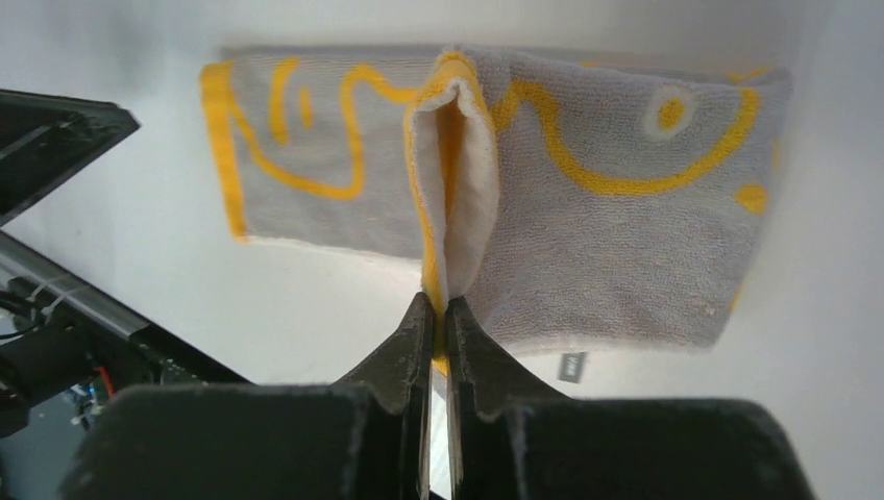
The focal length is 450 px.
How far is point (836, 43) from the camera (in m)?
0.177
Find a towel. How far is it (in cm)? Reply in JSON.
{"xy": [560, 177], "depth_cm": 20.7}
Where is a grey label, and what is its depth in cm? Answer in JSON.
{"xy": [569, 370], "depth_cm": 26.8}
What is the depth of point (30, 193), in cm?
23.1
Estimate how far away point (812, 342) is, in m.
0.213
